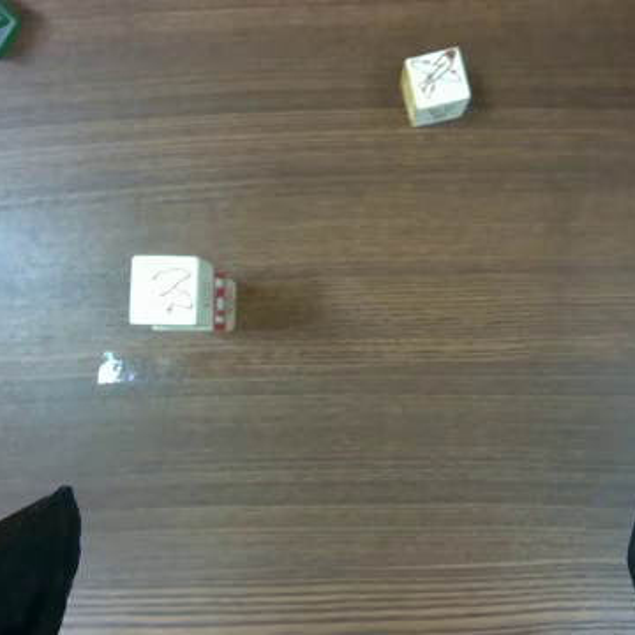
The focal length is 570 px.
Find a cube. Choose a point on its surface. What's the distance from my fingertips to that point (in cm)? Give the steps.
Where the fingertips would meet: at (353, 526), depth ≈ 9.5 cm
Cube: at (436, 82), depth ≈ 32.0 cm
Ahead = object depth - fingertip depth = 32.0 - 9.5 = 22.5 cm
Right of the fingertips ≈ 4.6 cm
Down from the fingertips ≈ -16.6 cm
Distance = sqrt(ahead^2 + right^2 + down^2) = sqrt(22.5^2 + 4.6^2 + (-16.6)^2) = 28.3 cm
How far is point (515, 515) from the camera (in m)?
0.338
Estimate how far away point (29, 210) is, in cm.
34.6
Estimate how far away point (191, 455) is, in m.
0.339
